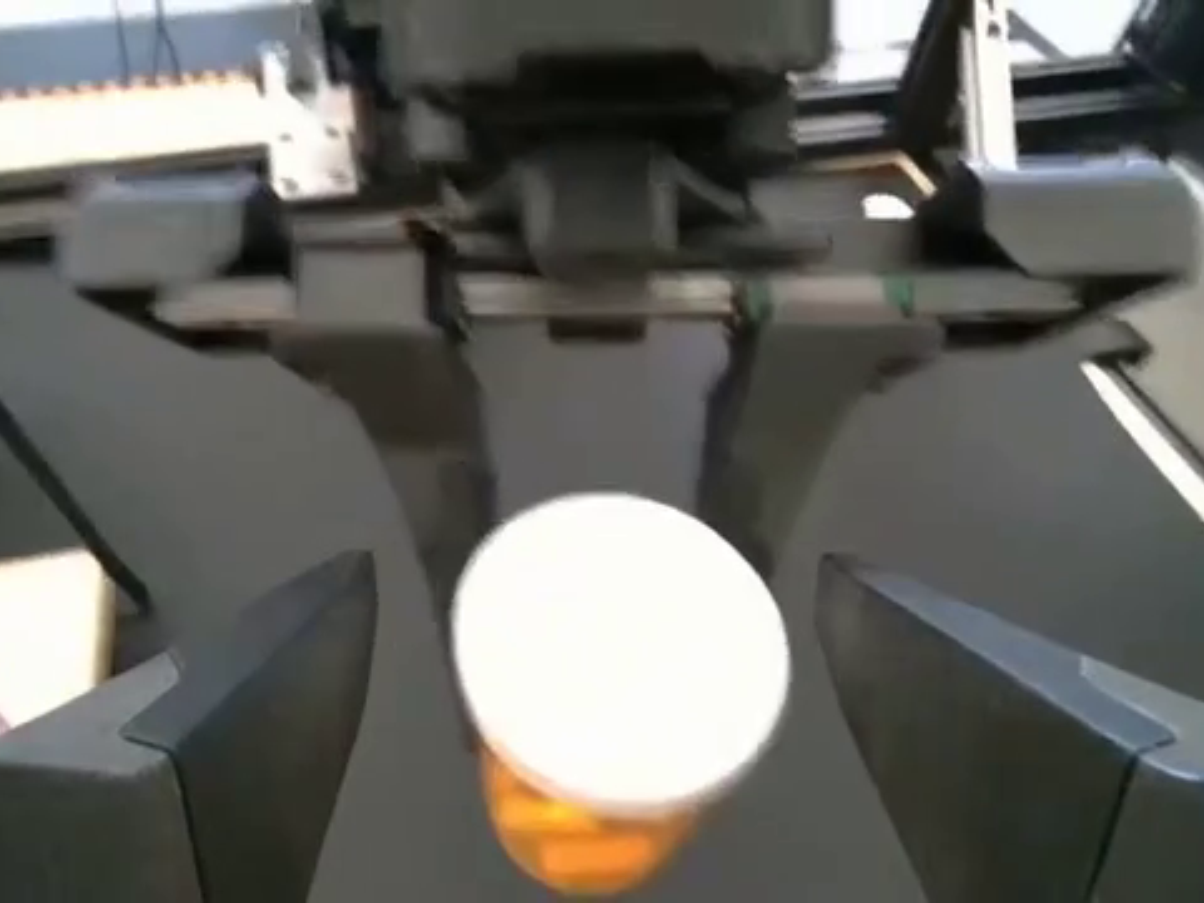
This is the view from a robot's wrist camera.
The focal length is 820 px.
**How wide does the white cap near 613,618 measure, in cm?**
4.4

